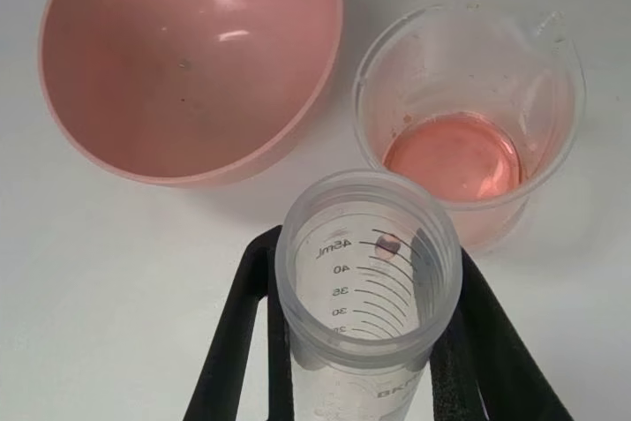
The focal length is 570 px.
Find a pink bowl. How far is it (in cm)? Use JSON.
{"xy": [191, 37], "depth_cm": 33.0}
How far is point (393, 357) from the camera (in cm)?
9.7
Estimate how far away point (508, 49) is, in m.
0.223
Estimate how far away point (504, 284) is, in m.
0.294
